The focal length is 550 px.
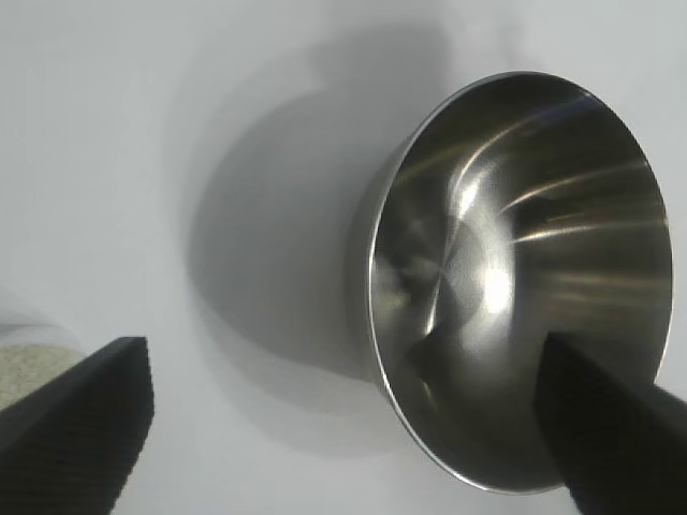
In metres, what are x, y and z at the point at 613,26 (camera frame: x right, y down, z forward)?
(0.215, -0.178, 0.457)

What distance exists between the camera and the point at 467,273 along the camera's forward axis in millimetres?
346

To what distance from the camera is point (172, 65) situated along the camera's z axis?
0.304 meters

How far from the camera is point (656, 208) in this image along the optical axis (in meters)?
0.299

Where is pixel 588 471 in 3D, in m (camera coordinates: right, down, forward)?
(0.044, 0.042, 0.103)

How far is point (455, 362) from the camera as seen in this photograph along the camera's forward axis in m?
0.339

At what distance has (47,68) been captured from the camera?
0.907 ft

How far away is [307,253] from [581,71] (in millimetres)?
271

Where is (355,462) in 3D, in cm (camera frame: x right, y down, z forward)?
(0.3, 13.5, 34.3)

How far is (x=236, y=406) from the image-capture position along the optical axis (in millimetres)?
314

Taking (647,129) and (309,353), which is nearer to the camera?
(309,353)

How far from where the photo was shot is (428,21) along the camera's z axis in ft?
1.252

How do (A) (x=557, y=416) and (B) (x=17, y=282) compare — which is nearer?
(A) (x=557, y=416)

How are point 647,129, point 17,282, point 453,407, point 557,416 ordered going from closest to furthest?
1. point 557,416
2. point 17,282
3. point 453,407
4. point 647,129

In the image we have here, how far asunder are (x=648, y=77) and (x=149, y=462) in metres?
0.469

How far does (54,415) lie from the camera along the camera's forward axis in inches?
3.42

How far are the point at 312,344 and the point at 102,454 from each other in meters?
0.228

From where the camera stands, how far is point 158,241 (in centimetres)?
29.8

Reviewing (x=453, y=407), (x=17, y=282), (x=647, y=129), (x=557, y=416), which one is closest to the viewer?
(x=557, y=416)

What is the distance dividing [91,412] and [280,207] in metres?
0.235

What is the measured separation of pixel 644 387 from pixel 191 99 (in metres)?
0.274

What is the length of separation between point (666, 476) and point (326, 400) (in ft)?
0.864

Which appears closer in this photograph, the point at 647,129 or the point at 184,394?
the point at 184,394
